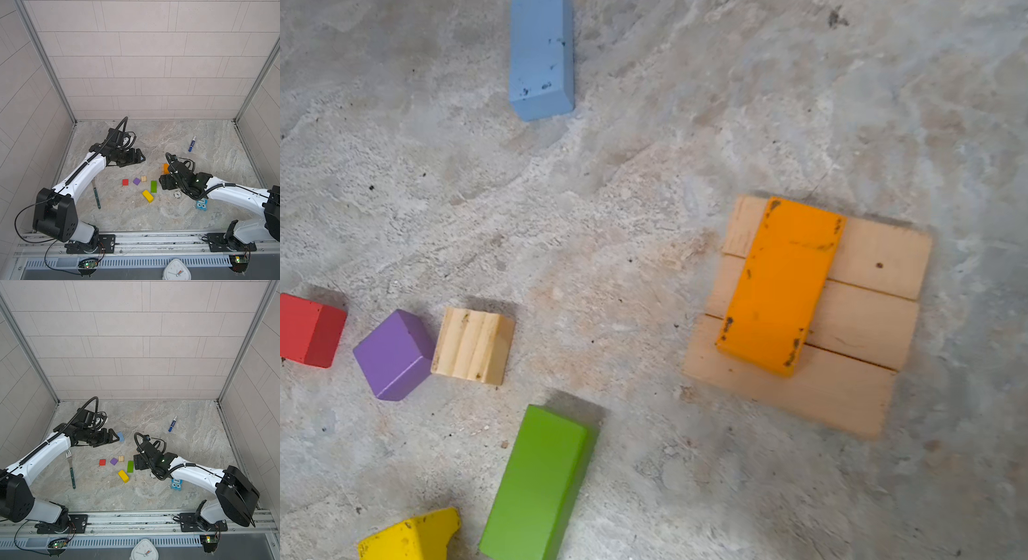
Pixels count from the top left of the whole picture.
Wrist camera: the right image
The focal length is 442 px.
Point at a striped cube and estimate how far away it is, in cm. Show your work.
Location: (474, 345)
Edges: (439, 338), (508, 352)
Size in the image = √((508 - 439)² + (352 - 338)²) = 70 px
Physical size ≈ 3.2 cm
Depth = focal length · physical size / size in the image = 442 · 3.2 / 70 = 20.2 cm
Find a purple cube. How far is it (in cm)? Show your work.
Location: (393, 353)
Edges: (373, 331), (421, 383)
Size in the image = √((421 - 373)² + (383 - 331)²) = 71 px
Physical size ≈ 3.2 cm
Depth = focal length · physical size / size in the image = 442 · 3.2 / 71 = 19.9 cm
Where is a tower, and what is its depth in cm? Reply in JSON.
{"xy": [822, 393], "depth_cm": 16.5}
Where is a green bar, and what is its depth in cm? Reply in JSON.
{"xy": [537, 491], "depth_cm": 18.1}
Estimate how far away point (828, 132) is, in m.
0.195
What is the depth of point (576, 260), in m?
0.213
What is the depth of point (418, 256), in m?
0.234
